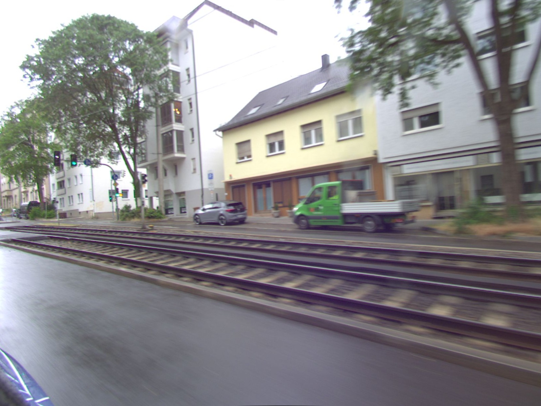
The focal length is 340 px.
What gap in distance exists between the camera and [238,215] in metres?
21.6

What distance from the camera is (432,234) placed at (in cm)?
1322

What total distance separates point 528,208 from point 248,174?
1844 cm

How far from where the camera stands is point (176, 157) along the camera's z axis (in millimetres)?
31421

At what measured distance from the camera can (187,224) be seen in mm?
26227

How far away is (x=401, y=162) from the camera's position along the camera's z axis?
17.8 metres

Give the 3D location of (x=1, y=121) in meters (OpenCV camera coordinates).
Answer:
(-39.53, -11.64, 51.14)

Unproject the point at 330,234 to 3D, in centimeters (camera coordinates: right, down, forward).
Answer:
(266, 135, 1482)

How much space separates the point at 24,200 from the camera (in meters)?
74.1

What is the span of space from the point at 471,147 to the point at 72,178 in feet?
181

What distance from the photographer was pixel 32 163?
4856 cm

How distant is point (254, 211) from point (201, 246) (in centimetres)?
1451

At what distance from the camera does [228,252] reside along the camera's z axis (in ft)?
31.1

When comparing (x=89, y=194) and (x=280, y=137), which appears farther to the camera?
(x=89, y=194)

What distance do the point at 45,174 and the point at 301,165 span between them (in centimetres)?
4592

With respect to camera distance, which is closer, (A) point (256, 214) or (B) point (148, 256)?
(B) point (148, 256)

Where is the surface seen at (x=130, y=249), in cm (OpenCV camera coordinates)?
(-479, 153, 1172)

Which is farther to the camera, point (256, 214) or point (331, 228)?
point (256, 214)

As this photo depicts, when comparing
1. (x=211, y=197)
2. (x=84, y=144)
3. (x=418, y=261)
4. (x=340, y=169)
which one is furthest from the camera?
(x=84, y=144)

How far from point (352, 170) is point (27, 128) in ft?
157

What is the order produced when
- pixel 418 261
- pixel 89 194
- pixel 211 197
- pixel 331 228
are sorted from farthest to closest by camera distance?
pixel 89 194, pixel 211 197, pixel 331 228, pixel 418 261

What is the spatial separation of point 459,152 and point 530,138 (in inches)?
110

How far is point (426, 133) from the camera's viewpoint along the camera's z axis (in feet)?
54.8
